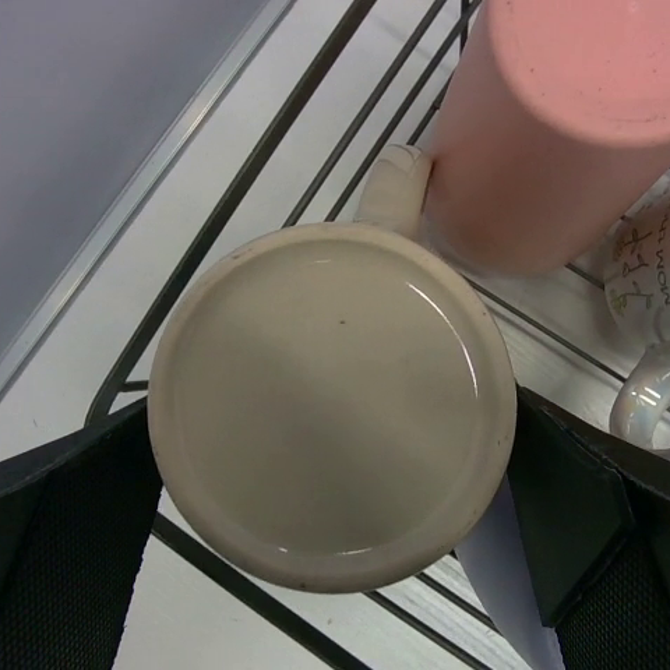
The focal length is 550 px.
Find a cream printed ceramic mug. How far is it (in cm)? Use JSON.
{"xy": [332, 397], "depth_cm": 10.8}
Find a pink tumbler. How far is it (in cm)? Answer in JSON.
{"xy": [574, 103], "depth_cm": 11.7}
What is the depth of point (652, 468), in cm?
9.2
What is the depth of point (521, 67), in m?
0.117
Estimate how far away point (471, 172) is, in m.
0.169
